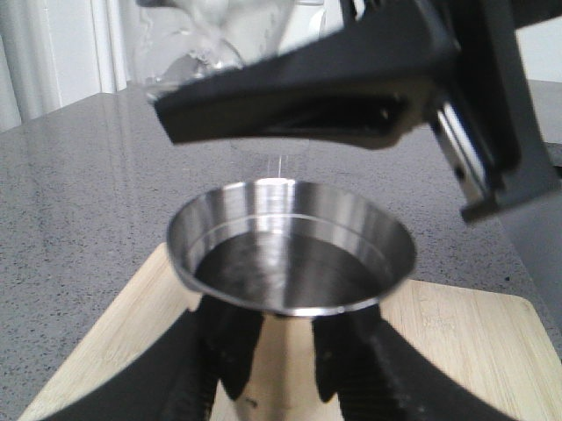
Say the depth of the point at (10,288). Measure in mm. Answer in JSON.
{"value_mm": 310}
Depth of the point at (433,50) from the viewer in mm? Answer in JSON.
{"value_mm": 106}
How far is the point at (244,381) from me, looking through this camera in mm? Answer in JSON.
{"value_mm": 83}
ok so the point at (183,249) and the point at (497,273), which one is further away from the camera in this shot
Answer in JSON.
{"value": "point at (497,273)"}
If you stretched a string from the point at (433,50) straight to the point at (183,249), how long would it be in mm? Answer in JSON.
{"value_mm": 75}
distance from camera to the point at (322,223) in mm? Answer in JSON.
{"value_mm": 108}
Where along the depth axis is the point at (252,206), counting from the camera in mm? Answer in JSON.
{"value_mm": 105}
